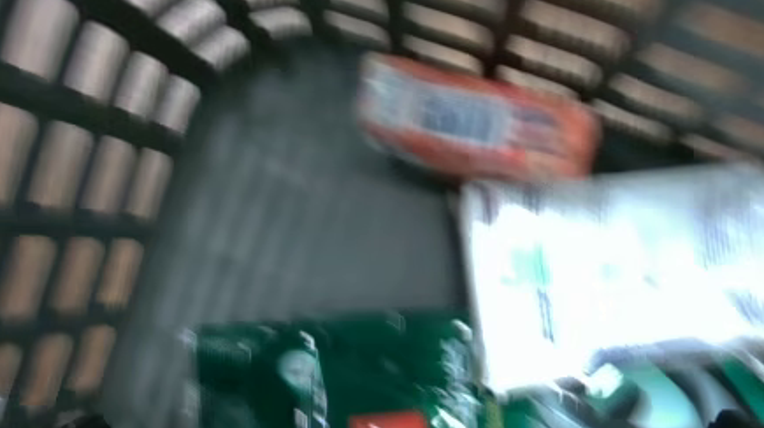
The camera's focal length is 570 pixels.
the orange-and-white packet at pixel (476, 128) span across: 3.5 cm
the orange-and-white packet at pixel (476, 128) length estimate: 7.6 cm
